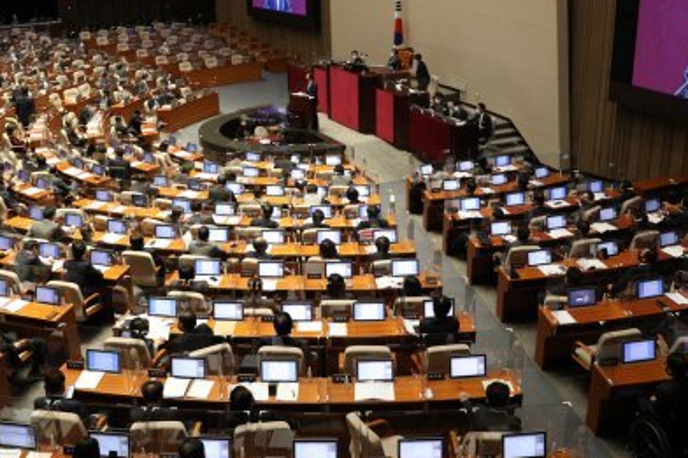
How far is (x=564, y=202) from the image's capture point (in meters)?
13.6

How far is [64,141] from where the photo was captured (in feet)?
60.2

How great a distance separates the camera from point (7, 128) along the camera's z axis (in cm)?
1932

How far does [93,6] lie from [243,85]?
1054cm

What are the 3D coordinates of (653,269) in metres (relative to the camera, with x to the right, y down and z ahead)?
(4.17, 0.54, 10.72)

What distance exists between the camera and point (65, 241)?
1188 centimetres

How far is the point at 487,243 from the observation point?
39.2ft

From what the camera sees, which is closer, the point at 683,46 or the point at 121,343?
the point at 121,343

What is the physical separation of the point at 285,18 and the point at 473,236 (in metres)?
19.5

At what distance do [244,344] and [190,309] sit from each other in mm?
962

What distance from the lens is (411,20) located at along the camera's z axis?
22574mm

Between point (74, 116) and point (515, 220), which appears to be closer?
point (515, 220)

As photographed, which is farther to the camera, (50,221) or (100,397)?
(50,221)

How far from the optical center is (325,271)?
1058 cm

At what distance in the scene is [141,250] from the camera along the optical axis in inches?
442

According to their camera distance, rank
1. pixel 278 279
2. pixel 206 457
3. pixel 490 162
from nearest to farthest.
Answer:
pixel 206 457 < pixel 278 279 < pixel 490 162

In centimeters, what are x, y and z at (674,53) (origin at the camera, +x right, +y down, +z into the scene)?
(603, -321, 1430)

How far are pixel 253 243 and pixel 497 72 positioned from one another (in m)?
10.2

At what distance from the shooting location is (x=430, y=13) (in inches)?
850

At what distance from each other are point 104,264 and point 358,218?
4316 mm

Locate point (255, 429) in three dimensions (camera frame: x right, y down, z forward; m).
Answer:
(-0.74, 1.65, 6.54)

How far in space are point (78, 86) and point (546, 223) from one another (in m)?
16.6

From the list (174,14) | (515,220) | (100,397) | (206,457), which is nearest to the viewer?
(206,457)
